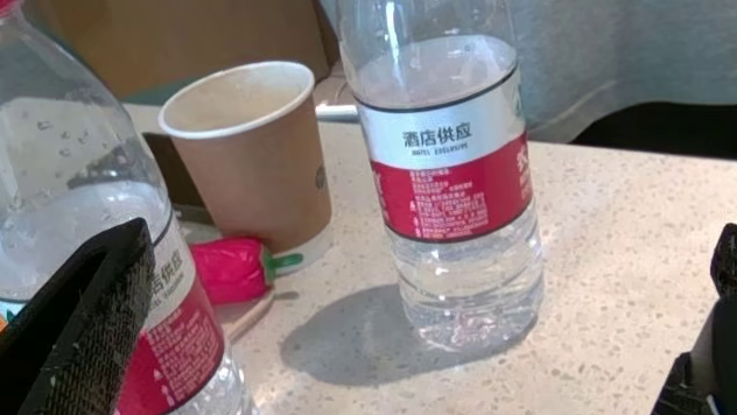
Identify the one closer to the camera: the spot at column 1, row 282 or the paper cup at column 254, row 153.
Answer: spot at column 1, row 282
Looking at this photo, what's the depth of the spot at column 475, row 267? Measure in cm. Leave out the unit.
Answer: 30.6
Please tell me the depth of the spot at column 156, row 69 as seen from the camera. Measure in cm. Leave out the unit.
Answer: 240.0
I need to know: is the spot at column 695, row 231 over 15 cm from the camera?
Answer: yes
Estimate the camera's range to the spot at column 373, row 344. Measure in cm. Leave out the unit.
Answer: 34.6
